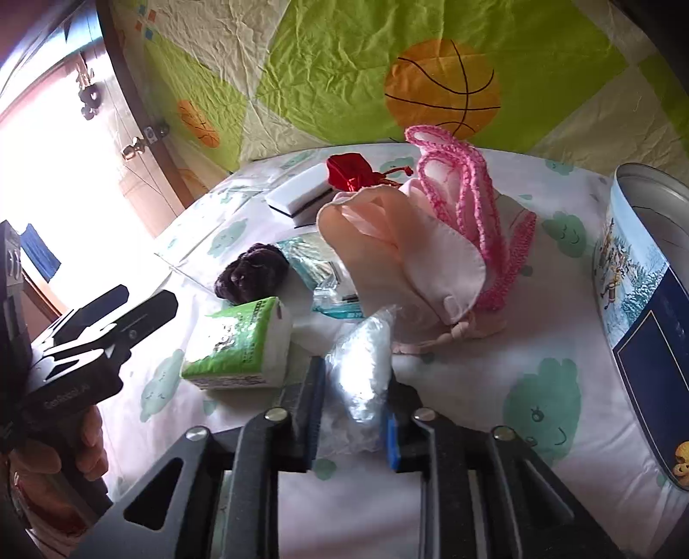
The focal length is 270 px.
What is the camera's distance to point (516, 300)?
0.458 ft

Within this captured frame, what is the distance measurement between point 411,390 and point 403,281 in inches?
2.36

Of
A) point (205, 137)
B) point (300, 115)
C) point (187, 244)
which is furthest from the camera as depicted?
point (205, 137)

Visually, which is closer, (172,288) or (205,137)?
(172,288)

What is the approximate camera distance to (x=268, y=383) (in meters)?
0.134

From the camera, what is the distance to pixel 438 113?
26.4 cm

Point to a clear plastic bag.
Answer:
[362,370]

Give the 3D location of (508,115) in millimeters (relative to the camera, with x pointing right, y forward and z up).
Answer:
(195, 218, 219)

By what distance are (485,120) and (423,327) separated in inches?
11.50

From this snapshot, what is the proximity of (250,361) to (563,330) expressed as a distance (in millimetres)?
176

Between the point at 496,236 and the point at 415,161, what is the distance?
0.762ft

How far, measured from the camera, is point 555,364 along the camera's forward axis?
106 millimetres

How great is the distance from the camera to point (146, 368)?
7.28 inches

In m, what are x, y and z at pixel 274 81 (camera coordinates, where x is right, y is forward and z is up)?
(-0.116, 0.306, 0.341)

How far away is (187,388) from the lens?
16.0 centimetres

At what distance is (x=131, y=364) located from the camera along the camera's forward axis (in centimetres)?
19.4

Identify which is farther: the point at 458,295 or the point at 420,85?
the point at 420,85

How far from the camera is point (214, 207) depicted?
394mm
